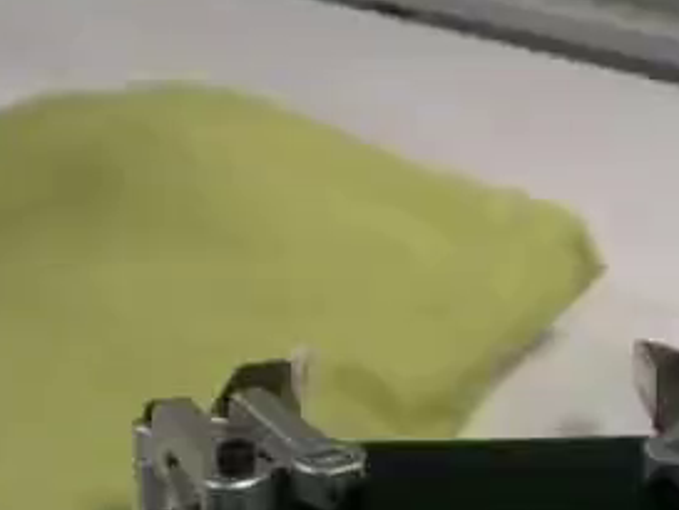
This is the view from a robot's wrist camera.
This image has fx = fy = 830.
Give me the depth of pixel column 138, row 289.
Depth: 0.285 m.

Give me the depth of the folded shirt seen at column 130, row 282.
Depth: 0.288 m.

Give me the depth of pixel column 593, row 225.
Depth: 0.356 m.

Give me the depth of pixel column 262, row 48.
Depth: 0.594 m.

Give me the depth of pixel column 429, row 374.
Depth: 0.253 m.

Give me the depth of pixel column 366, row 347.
Depth: 0.265 m.

